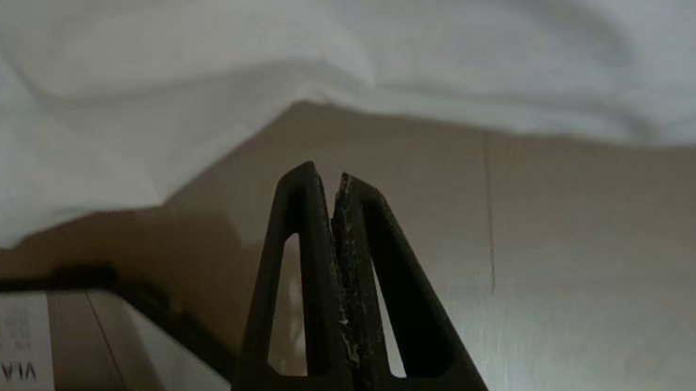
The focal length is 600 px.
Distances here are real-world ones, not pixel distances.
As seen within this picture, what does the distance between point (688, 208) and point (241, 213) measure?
52.1 centimetres

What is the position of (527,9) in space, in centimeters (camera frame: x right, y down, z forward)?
(6.7, -7.0, 24.0)

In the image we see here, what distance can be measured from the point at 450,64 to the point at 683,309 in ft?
2.034

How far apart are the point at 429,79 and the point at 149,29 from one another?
120mm

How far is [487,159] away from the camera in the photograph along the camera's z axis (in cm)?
73.6

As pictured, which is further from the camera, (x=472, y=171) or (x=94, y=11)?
(x=472, y=171)

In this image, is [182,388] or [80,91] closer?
[80,91]

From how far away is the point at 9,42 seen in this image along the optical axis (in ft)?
0.810

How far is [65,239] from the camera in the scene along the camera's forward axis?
29.25 inches

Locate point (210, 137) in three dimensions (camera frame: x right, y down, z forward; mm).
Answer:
(-66, -27, 286)

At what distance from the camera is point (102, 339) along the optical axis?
0.518 m

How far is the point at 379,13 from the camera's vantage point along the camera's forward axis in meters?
0.251

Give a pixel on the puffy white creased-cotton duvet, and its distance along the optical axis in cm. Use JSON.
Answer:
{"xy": [267, 3], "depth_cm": 25.0}

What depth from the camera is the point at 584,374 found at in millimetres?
740

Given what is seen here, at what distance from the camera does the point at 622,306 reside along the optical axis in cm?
73.8

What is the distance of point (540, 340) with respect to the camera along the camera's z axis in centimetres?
74.1

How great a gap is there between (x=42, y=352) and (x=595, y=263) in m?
0.609
